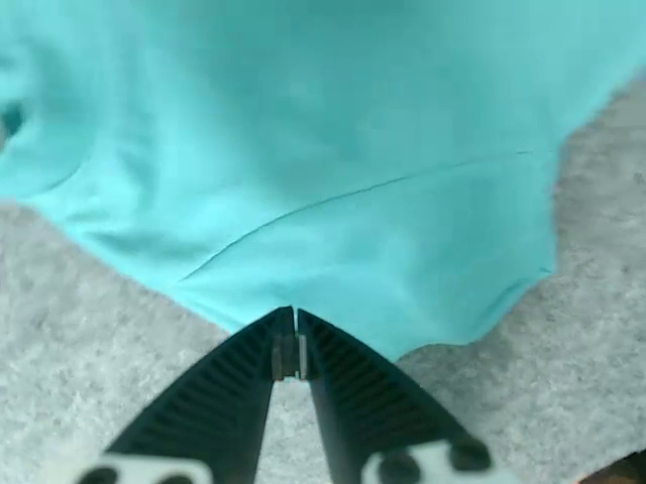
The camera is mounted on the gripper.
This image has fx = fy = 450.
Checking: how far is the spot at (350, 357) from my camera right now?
Looks like 10.7 centimetres.

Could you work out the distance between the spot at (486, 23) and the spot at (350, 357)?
10.8 centimetres or so.

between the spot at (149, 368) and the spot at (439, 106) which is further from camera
The spot at (149, 368) is further away.

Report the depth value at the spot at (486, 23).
13.9 centimetres from the camera.

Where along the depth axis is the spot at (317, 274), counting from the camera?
It's about 17.7 centimetres away.

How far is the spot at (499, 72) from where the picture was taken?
Its depth is about 14.6 centimetres.

